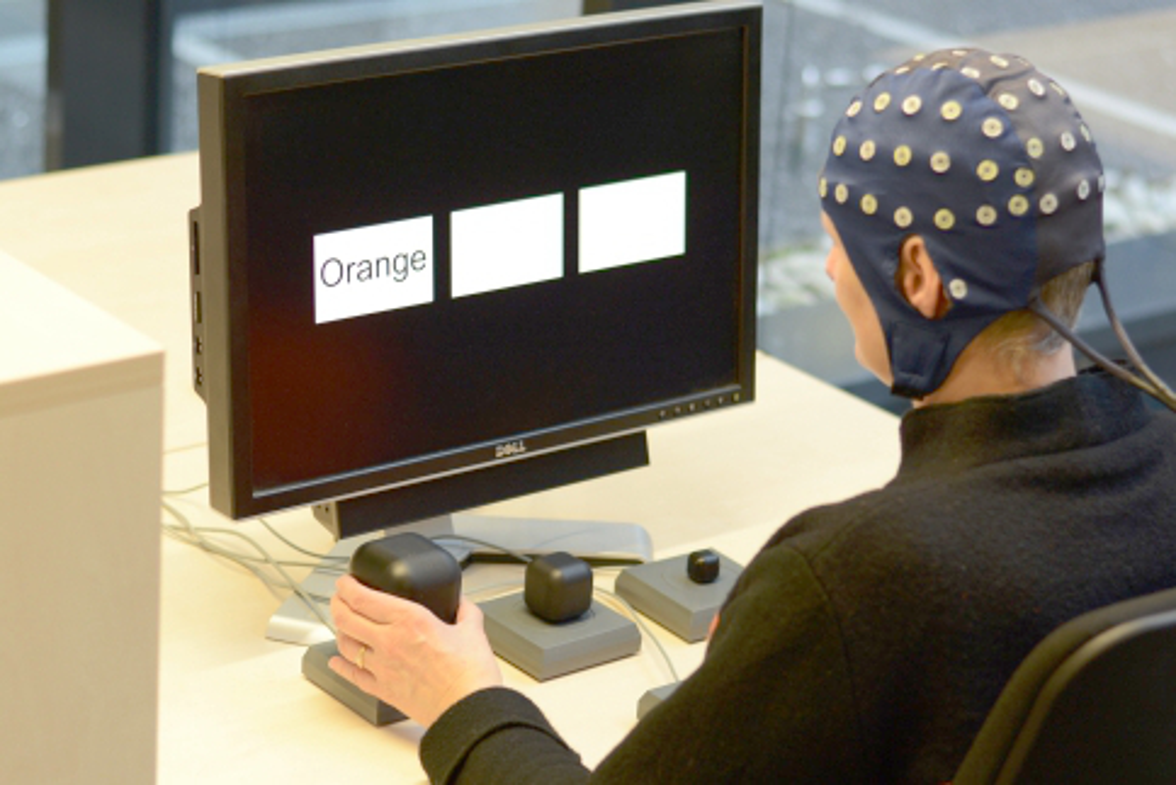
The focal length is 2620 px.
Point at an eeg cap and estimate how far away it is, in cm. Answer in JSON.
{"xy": [960, 195], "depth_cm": 174.5}
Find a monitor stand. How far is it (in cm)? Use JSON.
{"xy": [465, 552], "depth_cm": 225.5}
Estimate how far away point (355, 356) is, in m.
2.115
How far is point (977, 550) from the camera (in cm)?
167.5
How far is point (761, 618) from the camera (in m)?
1.693
